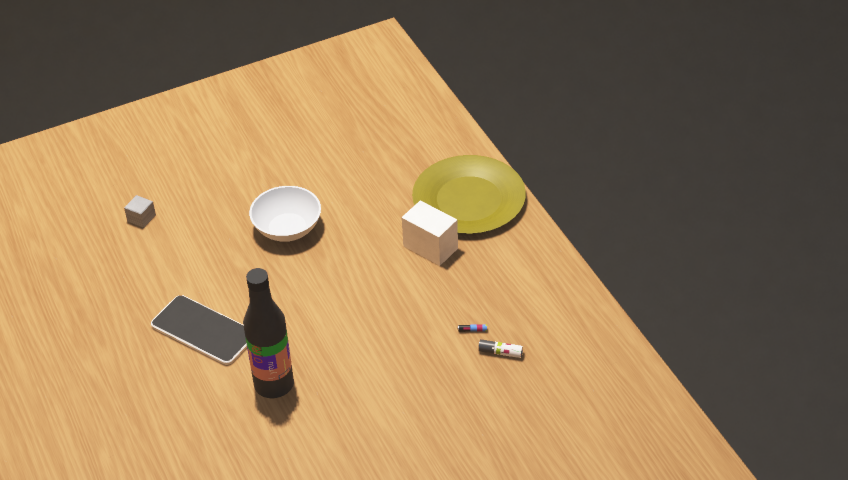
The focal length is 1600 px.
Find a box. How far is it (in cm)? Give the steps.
Position in the image: (430, 233)
Endpoints: (402, 217), (457, 247)
Span in the image = sqrt((457 - 402)^2 + (247 - 217)^2) = 63 px
Actual span: about 10.2 cm
Distance from the camera = focal length * actual span / span in the image = 1600 * 10.2 / 63 = 259.0 cm
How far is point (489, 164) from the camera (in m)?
2.675
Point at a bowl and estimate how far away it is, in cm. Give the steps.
Position in the image: (285, 213)
Endpoints: (250, 214), (319, 214)
Span in the image = 319 - 250 = 69 px
Actual span: about 11.2 cm
Distance from the camera = focal length * actual span / span in the image = 1600 * 11.2 / 69 = 259.7 cm
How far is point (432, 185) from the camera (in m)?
2.649
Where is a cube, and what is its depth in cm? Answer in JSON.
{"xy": [140, 211], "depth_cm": 259.4}
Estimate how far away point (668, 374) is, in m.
2.360
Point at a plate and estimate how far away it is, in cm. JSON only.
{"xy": [472, 191], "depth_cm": 264.4}
